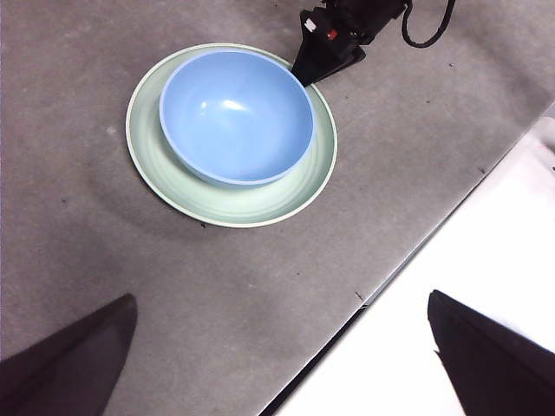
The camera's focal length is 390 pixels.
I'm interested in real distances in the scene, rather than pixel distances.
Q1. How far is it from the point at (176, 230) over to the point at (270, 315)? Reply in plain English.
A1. The point at (176, 230) and the point at (270, 315) sit about 11.5 cm from each other.

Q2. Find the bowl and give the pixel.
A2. (236, 117)

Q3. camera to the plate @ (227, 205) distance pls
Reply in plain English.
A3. The plate @ (227, 205) lies at roughly 36.7 cm from the camera.

